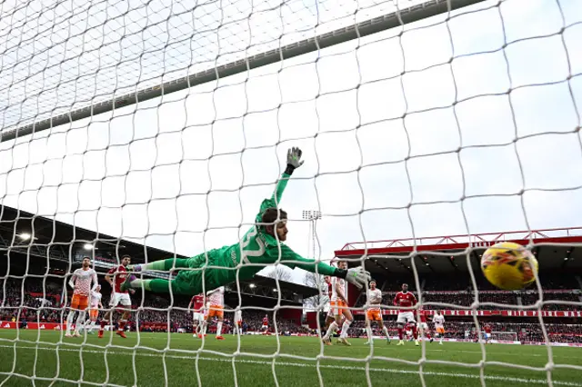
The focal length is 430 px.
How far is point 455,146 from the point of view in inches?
100

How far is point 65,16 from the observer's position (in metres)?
4.54

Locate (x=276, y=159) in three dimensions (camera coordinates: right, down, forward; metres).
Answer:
(-0.10, -0.25, 3.21)

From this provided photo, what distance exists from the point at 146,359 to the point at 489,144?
4.06 meters

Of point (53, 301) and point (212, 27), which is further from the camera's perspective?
point (53, 301)

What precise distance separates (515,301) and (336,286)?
23.1 m

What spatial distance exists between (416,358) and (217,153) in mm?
4723

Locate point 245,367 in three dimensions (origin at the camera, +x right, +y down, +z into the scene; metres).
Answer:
(-0.44, 1.71, 4.25)

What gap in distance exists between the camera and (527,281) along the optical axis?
10.4ft

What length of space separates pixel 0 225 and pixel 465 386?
72.6 feet

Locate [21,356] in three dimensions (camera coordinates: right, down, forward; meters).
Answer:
(-2.97, 1.80, 4.77)

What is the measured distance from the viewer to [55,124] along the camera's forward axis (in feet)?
15.5

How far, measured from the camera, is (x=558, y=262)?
26000mm

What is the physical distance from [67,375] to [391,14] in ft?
12.4

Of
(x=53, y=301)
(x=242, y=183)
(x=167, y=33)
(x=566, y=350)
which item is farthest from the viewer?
(x=53, y=301)

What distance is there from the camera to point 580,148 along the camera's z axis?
2.11m

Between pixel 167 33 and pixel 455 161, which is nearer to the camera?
pixel 455 161

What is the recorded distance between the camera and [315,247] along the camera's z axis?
3012 millimetres

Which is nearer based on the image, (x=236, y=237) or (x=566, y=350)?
(x=236, y=237)

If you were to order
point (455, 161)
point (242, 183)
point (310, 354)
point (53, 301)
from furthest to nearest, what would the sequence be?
1. point (53, 301)
2. point (310, 354)
3. point (242, 183)
4. point (455, 161)

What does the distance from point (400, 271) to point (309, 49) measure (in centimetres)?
2615

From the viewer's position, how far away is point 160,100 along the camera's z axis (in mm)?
4199

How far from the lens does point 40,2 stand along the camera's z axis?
4680 mm
